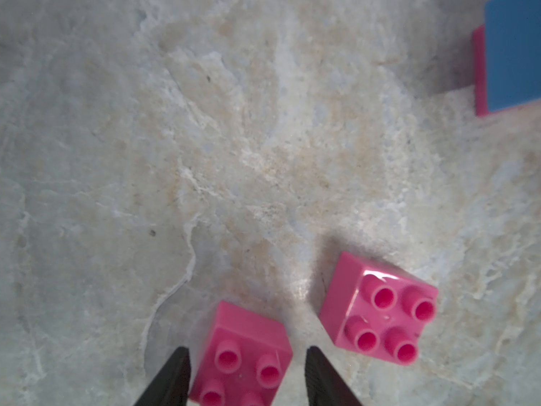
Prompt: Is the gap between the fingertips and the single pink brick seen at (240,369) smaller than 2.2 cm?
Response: yes

